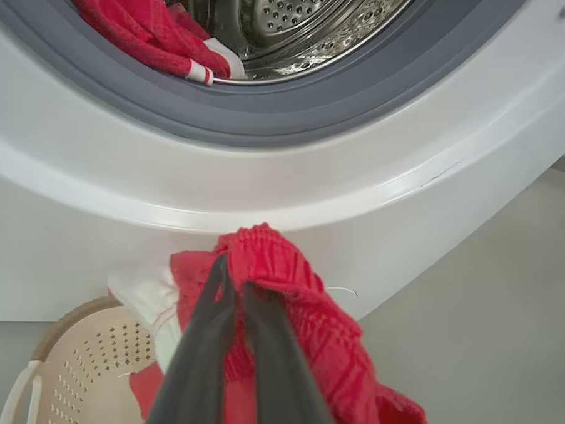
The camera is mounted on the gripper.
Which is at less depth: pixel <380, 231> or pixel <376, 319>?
Pixel <380, 231>
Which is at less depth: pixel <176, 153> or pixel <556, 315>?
Pixel <176, 153>
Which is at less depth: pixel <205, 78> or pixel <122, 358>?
Pixel <205, 78>
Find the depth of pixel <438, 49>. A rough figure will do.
Approx. 7 inches
